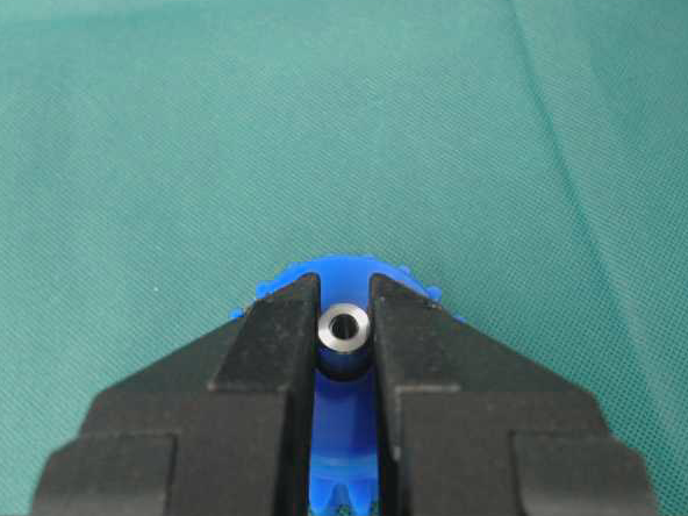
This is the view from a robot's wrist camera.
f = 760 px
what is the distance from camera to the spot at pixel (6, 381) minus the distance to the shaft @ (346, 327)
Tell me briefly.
By about 62 millimeters.
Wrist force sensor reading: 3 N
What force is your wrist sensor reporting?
3 N
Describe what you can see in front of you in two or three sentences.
Two dark gripper fingers are on either side of an upright post with a pale, ring-shaped tip and a dark hole in its middle. Below it is a blue object with small bumps around its edge. Everything is over a green, cloth-like surface with a crease running down the right side.
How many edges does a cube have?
12 edges
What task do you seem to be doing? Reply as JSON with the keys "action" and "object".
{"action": "gripping or positioning", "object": "upright post with a pale ring-shaped tip"}
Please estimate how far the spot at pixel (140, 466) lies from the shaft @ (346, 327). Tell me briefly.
Close to 75 millimeters.
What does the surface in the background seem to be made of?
Woven fabric
